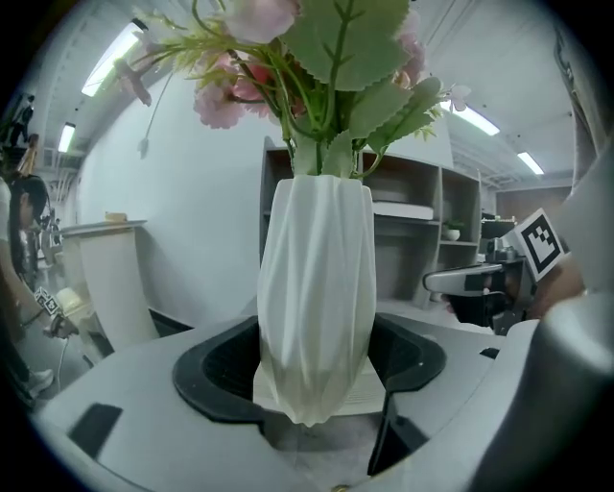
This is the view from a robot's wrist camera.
1. What's the depth of the white ribbed vase in this frame in cm? Answer in a sentence. If it isn't there, say N/A.
From the lens, the white ribbed vase is about 6.6 centimeters away.
